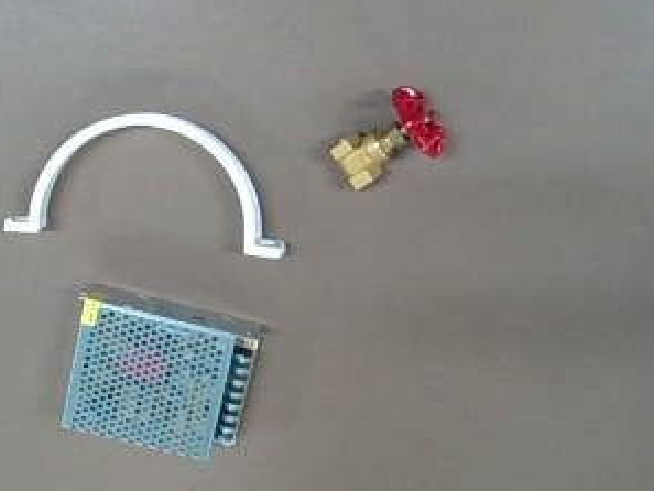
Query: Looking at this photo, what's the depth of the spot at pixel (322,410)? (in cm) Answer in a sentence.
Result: The spot at pixel (322,410) sits 64.4 cm from the camera.
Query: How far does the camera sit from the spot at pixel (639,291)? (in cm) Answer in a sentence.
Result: Looking through the camera, the spot at pixel (639,291) is about 62.7 cm away.
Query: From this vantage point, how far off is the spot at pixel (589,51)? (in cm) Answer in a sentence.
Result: The spot at pixel (589,51) is at a depth of 59.1 cm.
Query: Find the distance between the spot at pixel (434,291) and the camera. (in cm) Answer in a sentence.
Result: The depth of the spot at pixel (434,291) is 62.6 cm.
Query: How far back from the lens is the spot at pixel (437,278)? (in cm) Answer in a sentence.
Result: Along the camera's viewing axis, the spot at pixel (437,278) is 62.3 cm out.
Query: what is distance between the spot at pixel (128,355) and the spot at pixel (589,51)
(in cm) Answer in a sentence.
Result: Taking depth into account, the spot at pixel (128,355) and the spot at pixel (589,51) are 38.1 cm apart.
